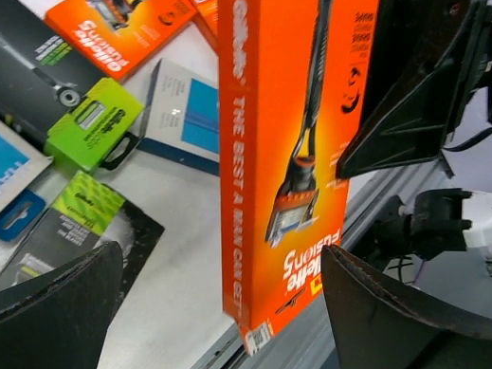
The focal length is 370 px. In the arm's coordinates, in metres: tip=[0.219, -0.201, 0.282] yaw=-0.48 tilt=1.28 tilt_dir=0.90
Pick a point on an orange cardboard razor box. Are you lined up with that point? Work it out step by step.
Orange cardboard razor box: at (295, 42)
Where the gripper would land, going straight down: (88, 300)
Error right in the picture ≈ 0.013 m
Error up in the picture ≈ 0.085 m
Picture right, in the arm's axes = (cos(yaw), sin(yaw)) = (cos(-0.48), sin(-0.48)) = (0.887, -0.462)
Picture up, in the arm's axes = (-sin(yaw), cos(yaw)) = (0.462, 0.887)
Move = error right × picture right + error up × picture up = 0.013 × (0.887, -0.462) + 0.085 × (0.462, 0.887) = (0.051, 0.069) m
Goal = tip + move = (0.219, -0.201) + (0.051, 0.069) = (0.270, -0.132) m
Distance to move = √(0.051² + 0.069²) = 0.086 m
Lined up (within 0.02 m)? 0.086 ≥ 0.02, so no
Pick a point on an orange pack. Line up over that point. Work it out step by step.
Orange pack: at (121, 17)
Where the gripper would land, going straight down: (88, 300)
Error right in the picture ≈ -0.014 m, ignoring height (the point only appears right of the landing spot because of the viewpoint)
Error up in the picture ≈ 0.323 m
Picture right, in the arm's axes = (cos(yaw), sin(yaw)) = (cos(-0.48), sin(-0.48)) = (0.887, -0.462)
Picture up, in the arm's axes = (-sin(yaw), cos(yaw)) = (0.462, 0.887)
Move = error right × picture right + error up × picture up = -0.014 × (0.887, -0.462) + 0.323 × (0.462, 0.887) = (0.137, 0.293) m
Goal = tip + move = (0.219, -0.201) + (0.137, 0.293) = (0.356, 0.092) m
Distance to move = √(0.137² + 0.293²) = 0.323 m
Already lined up (within 0.02 m)? 0.323 ≥ 0.02, so no
